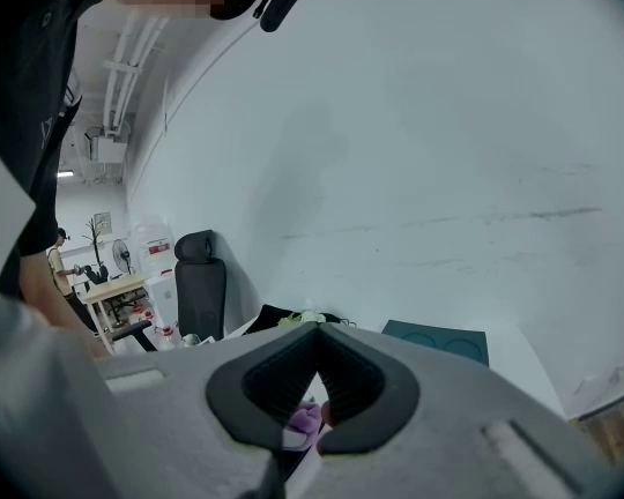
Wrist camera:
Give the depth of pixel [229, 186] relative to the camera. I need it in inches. ~28.6 inches
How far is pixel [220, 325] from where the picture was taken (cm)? ~76.4 centimetres
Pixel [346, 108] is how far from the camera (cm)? ~40.1 centimetres
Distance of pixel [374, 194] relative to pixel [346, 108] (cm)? ~26.7 centimetres
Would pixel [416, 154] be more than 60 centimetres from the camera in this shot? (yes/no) no
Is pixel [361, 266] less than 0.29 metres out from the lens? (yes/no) no
